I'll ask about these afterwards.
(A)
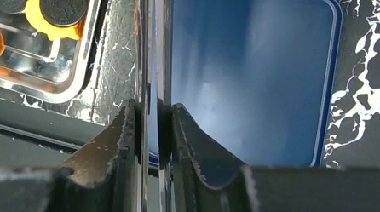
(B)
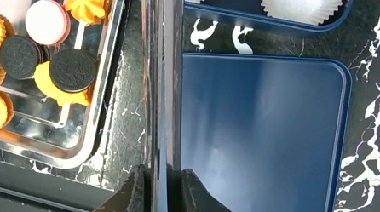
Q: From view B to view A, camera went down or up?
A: Down
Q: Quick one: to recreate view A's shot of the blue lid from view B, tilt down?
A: Yes
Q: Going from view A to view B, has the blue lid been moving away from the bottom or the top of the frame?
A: The top
